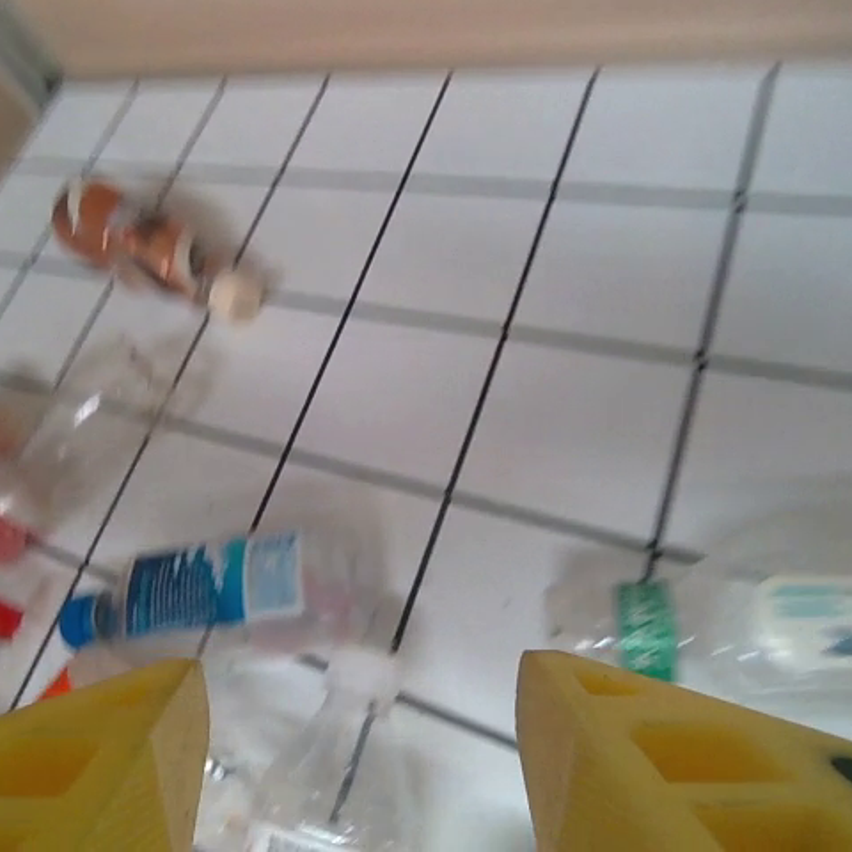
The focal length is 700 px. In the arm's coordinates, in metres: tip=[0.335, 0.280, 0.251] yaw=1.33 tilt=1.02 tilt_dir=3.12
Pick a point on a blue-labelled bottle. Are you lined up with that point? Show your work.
Blue-labelled bottle: at (203, 586)
Where the gripper would land if it went straight down: (550, 784)
Gap right in the image ≈ -0.136 m
Gap up in the image ≈ 0.083 m
Image right, in the arm's axes = (cos(yaw), sin(yaw)) = (cos(1.33), sin(1.33)) = (0.238, 0.971)
Image up, in the arm's axes = (-sin(yaw), cos(yaw)) = (-0.971, 0.238)
Move = gap right * image right + gap up * image up = -0.136 * (0.238, 0.971) + 0.083 * (-0.971, 0.238) = (-0.113, -0.112) m
Goal = tip + move = (0.335, 0.280) + (-0.113, -0.112) = (0.222, 0.168) m
Length of the move = sqrt((-0.113)^2 + (-0.112)^2) = 0.159 m
Lined up (within 0.02 m)? 0.159 >= 0.02, so no
